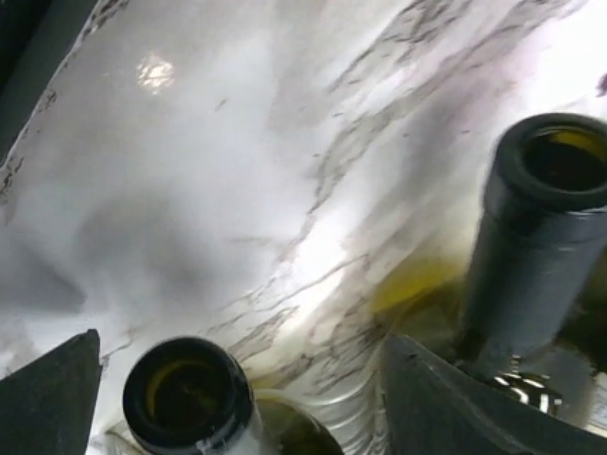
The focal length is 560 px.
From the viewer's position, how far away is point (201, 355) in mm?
127

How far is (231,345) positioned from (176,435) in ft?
0.284

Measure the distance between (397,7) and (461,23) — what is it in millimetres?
20

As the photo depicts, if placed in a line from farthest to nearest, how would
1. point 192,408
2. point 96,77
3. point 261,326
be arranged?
1. point 261,326
2. point 192,408
3. point 96,77

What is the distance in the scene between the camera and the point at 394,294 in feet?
0.751

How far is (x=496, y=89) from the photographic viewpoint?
0.516 feet

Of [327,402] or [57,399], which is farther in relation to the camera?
[327,402]

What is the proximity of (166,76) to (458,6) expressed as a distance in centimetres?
6.6

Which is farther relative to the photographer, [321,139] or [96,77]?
[321,139]

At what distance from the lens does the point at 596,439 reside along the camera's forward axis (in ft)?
0.252

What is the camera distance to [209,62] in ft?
0.367

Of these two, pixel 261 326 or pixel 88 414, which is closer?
pixel 88 414

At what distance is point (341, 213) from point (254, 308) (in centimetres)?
4.7

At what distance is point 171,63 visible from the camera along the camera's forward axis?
0.356 feet

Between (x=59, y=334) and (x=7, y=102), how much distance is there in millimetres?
73

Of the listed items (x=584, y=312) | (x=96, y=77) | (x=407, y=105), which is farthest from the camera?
(x=584, y=312)

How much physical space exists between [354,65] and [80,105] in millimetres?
60

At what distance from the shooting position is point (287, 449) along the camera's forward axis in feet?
0.640

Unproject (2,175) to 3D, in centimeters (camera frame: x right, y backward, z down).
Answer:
(-6.0, -10.9, -1.1)

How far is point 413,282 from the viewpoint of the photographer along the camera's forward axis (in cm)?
22.8

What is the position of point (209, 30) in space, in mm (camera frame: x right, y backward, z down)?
(-18, -107, -37)

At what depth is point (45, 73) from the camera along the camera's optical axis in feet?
0.333

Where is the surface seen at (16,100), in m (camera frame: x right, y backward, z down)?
(-0.056, -0.108, -0.025)
